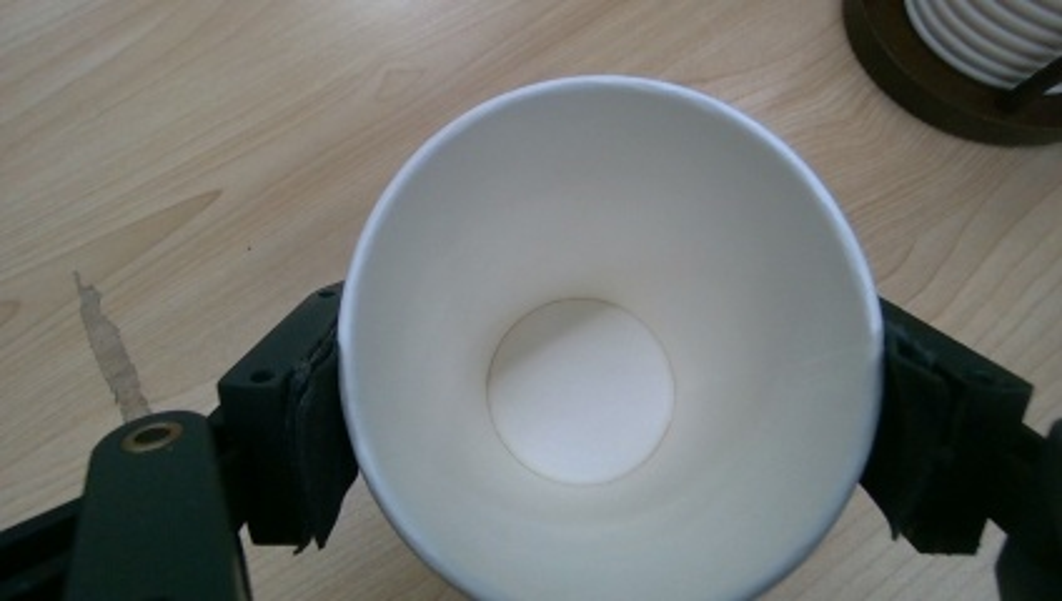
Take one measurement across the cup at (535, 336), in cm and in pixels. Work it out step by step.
True span ~ 7.6 cm
Edges: (339, 336), (880, 336)
Span in pixels = 880 - 339 = 541 px
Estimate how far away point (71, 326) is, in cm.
17.2
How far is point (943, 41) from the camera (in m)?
0.180
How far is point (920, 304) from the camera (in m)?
0.171
